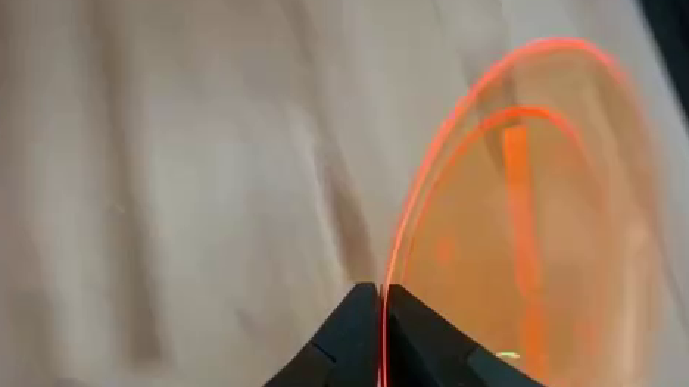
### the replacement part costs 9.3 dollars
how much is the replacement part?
9.3 dollars

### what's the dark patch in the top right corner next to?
it's next to the edge of the pale wood-look surface.

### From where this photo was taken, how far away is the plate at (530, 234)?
26.1 centimetres.

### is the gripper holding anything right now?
yes, it's gripping the rim of a see-through orange plate.

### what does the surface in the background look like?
it's a pale, greyish-brown surface with a wood grain look.

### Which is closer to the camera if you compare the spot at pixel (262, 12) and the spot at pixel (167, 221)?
The spot at pixel (167, 221).

